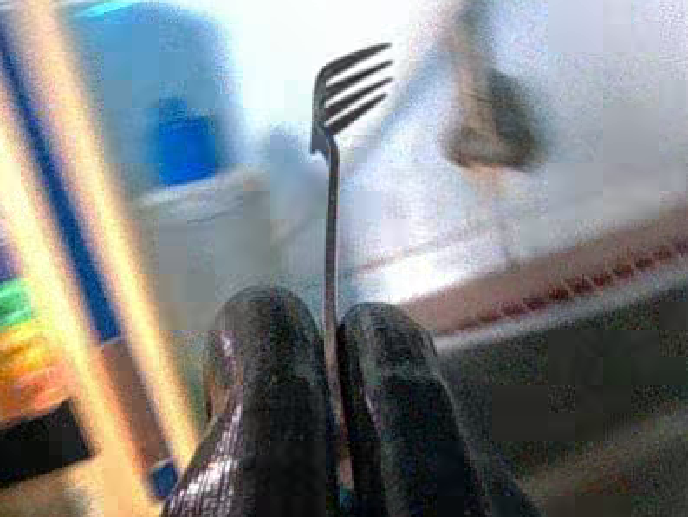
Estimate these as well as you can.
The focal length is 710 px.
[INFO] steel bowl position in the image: no steel bowl in this image
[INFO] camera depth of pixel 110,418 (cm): 30
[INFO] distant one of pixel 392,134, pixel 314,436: pixel 392,134
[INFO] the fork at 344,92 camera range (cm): 50
